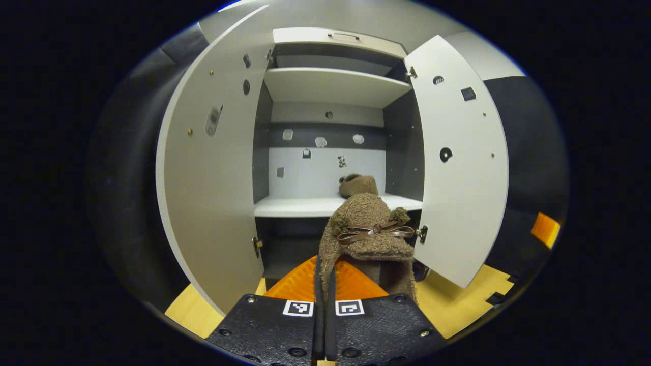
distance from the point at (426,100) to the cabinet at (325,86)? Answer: ~324 millimetres
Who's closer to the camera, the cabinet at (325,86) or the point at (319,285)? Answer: the point at (319,285)
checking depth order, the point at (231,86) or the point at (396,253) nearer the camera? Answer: the point at (396,253)
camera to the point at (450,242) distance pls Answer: ~278 millimetres
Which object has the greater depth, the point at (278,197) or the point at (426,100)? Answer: the point at (278,197)
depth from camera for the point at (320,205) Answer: ~440 millimetres
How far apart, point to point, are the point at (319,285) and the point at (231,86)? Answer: ~301 millimetres
